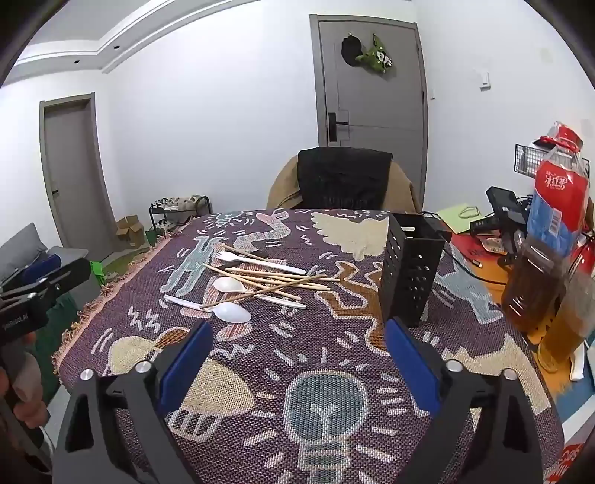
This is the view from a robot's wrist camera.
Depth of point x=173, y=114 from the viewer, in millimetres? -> 1555 millimetres
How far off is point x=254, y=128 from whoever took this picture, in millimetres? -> 1595 millimetres
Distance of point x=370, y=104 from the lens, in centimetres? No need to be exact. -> 138 centimetres
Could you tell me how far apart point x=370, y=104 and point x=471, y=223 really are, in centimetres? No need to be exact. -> 145 centimetres
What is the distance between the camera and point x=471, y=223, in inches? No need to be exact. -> 16 inches
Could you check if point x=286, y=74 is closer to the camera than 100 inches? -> Yes
